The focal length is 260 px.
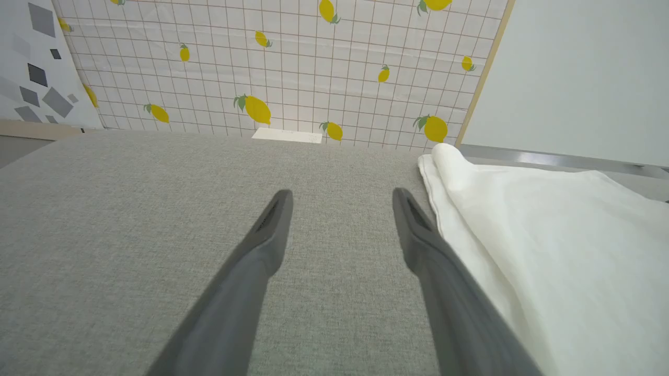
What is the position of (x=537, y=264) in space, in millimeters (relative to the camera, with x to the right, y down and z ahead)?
(171, 72, 209)

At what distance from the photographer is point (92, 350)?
13.9 centimetres

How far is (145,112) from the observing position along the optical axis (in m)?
0.883

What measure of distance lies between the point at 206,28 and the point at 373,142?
24.19 inches

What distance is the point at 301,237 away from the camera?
0.216m

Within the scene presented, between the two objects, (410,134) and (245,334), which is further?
(410,134)

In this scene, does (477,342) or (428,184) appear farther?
(428,184)

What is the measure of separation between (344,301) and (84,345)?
0.516 ft

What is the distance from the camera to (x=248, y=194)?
0.851 feet

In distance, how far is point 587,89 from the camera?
914 mm

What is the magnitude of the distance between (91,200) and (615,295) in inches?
18.27

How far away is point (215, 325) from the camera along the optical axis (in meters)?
0.060

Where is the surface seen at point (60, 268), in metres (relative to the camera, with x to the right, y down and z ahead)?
(-0.200, 0.066, 0.178)

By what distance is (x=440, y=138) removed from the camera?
0.873 meters

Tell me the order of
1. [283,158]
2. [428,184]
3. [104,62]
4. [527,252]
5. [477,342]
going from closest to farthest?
[477,342] < [527,252] < [428,184] < [283,158] < [104,62]

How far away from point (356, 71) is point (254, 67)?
1.011 feet

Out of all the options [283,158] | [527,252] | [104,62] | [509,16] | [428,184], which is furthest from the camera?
[104,62]

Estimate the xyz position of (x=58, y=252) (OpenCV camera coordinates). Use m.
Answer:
(-0.214, 0.058, 0.189)

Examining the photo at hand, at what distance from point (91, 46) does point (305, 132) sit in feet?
2.338

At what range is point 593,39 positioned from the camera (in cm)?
82.2

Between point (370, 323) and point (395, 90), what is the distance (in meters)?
0.752

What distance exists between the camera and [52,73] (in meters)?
0.807

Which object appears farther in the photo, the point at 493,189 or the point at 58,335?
the point at 493,189
